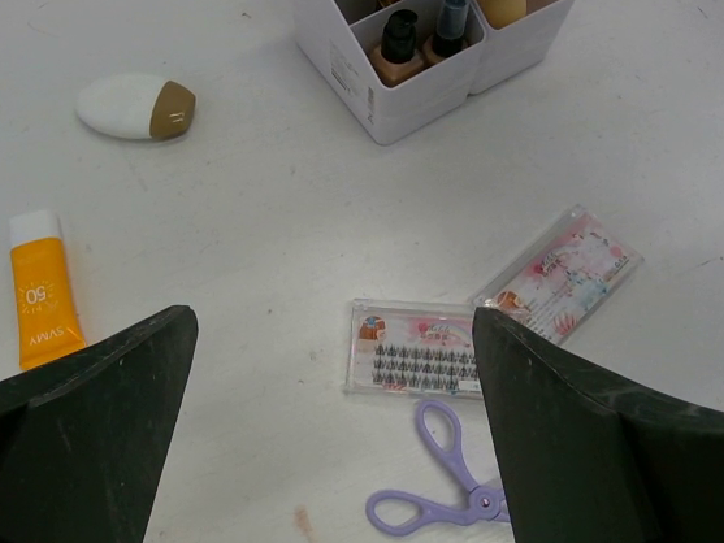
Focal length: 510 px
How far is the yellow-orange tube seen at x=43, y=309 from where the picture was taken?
Looks like 34.6 centimeters.

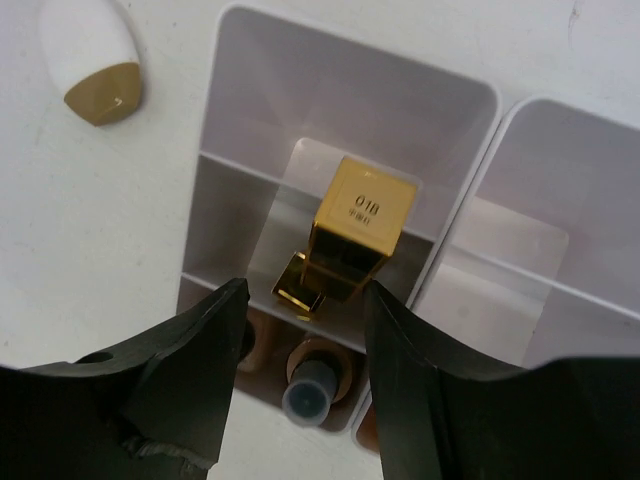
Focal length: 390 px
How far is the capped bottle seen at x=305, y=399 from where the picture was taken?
Looks like 15.5 centimeters.

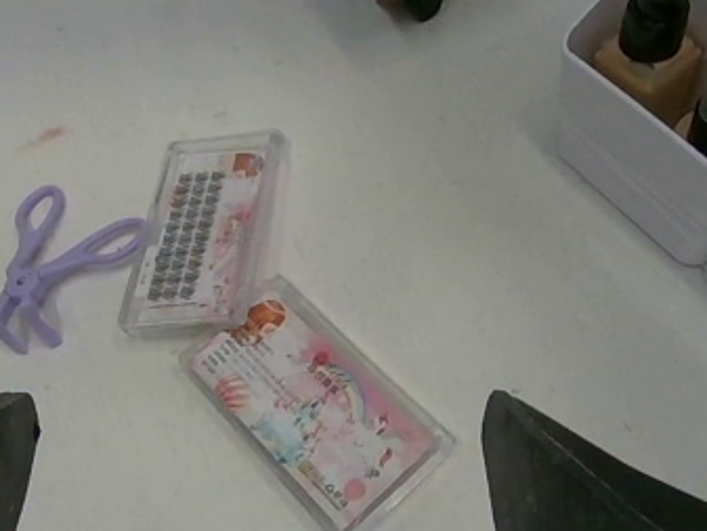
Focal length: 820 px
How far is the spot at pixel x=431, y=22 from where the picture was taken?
Looks like 46.9 centimeters.

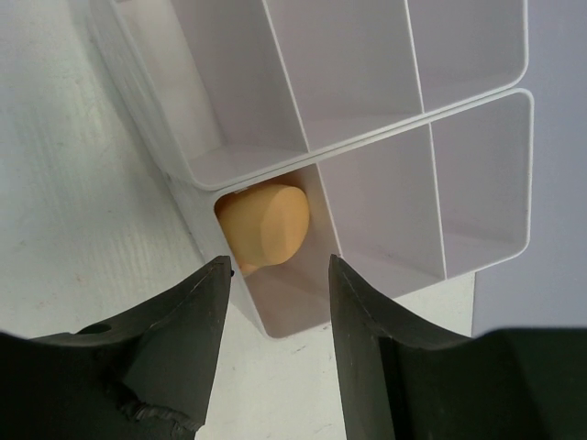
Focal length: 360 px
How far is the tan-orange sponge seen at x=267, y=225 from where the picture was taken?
Looks like 16.6 centimeters.

